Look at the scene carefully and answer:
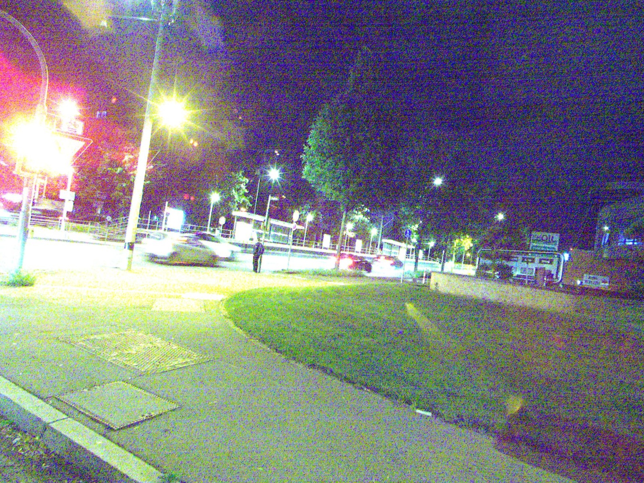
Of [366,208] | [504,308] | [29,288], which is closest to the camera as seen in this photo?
[504,308]

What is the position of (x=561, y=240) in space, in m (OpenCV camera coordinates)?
(34.94, -0.14, 57.23)

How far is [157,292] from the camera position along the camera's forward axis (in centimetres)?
948

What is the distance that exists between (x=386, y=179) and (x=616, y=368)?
64.2ft

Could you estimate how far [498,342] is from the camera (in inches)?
214

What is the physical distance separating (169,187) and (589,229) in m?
67.4

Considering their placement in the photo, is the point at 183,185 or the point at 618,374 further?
the point at 183,185

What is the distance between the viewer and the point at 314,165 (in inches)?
966

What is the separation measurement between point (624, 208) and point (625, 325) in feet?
170

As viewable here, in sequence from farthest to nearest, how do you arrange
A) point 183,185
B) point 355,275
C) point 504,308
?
point 183,185 → point 355,275 → point 504,308

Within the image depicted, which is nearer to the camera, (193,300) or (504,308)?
(504,308)

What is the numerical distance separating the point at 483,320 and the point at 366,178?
17335 millimetres

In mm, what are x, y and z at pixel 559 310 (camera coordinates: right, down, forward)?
(4570, 1272, 7517)

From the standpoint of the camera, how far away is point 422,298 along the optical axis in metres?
7.43

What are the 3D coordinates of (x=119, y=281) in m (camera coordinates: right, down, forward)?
(-5.33, 1.01, 10.58)

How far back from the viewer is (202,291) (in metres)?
10.2

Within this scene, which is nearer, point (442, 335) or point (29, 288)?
point (442, 335)

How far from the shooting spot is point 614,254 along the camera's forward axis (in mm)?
48028

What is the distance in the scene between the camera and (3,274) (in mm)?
10223

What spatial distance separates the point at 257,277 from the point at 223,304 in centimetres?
750

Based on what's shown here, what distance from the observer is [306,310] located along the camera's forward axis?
721 cm

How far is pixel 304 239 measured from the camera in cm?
7466

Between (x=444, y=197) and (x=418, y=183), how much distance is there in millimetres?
2760
